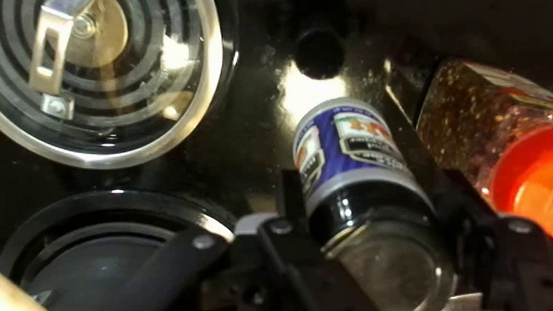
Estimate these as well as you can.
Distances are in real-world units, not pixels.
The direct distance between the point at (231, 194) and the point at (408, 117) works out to fourteen centimetres.
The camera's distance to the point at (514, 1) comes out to thirty-two centimetres.
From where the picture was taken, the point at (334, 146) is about eighteen centimetres away.
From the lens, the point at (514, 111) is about twenty-three centimetres away.
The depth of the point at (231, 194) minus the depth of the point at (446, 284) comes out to twenty-three centimetres.
